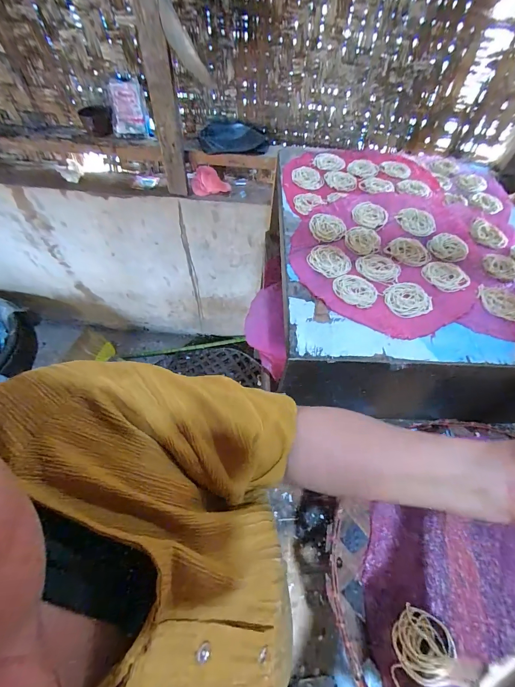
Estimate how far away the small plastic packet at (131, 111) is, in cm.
91.4
